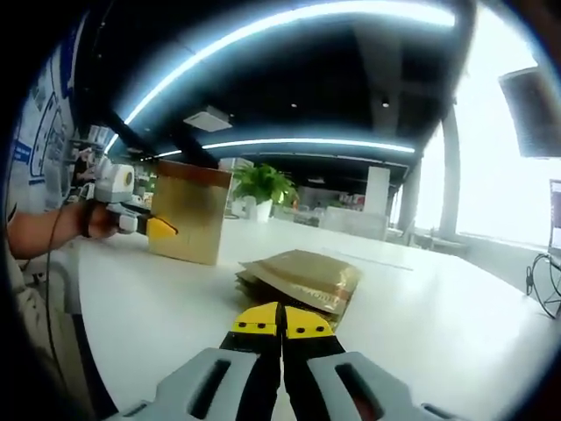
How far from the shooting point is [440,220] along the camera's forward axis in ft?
6.453

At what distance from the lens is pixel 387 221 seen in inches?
43.08

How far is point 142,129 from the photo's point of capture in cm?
366.9

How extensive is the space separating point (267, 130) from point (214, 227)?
442.5 centimetres

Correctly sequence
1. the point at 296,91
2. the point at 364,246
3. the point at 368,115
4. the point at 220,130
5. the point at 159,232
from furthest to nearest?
the point at 220,130 > the point at 368,115 > the point at 296,91 > the point at 364,246 > the point at 159,232

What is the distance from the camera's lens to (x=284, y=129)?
4.043m

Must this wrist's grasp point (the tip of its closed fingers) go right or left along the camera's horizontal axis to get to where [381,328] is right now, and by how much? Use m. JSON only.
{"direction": "right", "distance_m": 0.092}

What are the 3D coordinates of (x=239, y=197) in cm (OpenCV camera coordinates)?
(-25.8, -9.7, 97.1)

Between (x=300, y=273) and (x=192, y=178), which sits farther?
(x=192, y=178)

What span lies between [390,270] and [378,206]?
5.010 metres

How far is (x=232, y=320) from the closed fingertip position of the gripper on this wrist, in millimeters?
79

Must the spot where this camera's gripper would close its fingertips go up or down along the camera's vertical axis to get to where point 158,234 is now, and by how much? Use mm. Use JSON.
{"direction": "up", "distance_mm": 27}

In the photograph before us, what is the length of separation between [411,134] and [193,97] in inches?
180.19

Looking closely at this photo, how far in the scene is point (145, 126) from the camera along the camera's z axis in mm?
3576

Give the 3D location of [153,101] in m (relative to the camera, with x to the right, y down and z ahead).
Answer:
(-2.914, -2.490, 2.673)

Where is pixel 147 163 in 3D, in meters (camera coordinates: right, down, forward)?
(-4.836, -1.807, 4.907)

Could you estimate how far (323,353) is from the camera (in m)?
0.061

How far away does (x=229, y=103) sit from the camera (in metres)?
3.122

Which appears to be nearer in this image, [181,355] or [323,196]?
[181,355]

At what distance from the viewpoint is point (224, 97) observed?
290.8 centimetres

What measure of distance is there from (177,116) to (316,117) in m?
3.210

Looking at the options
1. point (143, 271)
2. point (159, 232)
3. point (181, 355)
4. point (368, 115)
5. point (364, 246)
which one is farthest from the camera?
point (368, 115)

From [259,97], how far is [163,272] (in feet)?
11.542

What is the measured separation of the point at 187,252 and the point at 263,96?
11.183 ft

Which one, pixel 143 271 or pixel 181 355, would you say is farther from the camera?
pixel 143 271

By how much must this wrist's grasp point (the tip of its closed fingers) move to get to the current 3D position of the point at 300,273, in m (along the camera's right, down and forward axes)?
(0.004, 0.016, 0.099)

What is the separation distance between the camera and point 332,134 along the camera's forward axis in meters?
3.955
